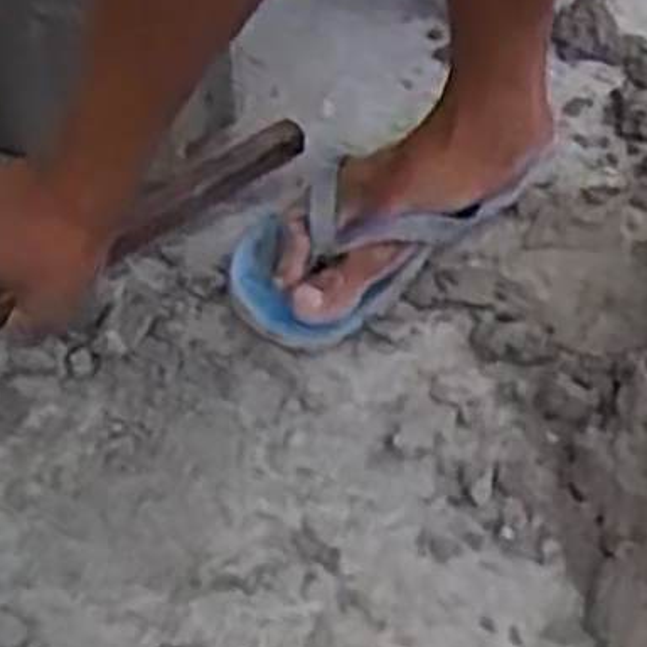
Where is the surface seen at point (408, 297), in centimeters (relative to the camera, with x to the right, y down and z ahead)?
(4.9, -1.5, 76.5)

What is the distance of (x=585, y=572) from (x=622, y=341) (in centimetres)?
15.8

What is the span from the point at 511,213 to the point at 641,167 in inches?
3.92

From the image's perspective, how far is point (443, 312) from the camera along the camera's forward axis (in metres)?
0.769

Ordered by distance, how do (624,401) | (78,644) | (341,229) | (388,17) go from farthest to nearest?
(388,17) → (341,229) → (624,401) → (78,644)

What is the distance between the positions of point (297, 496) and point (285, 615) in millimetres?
70

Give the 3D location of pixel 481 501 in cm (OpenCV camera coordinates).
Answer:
(8.0, 9.1, 68.0)

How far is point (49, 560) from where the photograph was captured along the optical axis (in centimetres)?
64.1

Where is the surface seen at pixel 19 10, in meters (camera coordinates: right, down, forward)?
(-0.175, -0.180, 0.735)

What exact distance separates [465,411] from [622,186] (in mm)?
218

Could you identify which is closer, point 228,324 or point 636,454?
point 636,454

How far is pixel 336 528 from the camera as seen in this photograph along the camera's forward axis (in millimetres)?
669

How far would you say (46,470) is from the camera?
2.201ft

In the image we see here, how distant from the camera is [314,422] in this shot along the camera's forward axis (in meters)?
0.710

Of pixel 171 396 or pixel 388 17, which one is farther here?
pixel 388 17

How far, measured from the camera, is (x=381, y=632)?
24.82 inches

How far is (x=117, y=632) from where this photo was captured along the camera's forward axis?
2.034ft

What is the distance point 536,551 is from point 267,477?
0.140 m

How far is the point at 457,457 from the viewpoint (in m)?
0.699

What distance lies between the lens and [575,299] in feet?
2.576

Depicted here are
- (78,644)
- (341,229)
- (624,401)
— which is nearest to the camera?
(78,644)

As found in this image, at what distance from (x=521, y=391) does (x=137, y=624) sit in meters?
0.251

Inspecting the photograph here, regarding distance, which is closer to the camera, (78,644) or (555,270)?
(78,644)
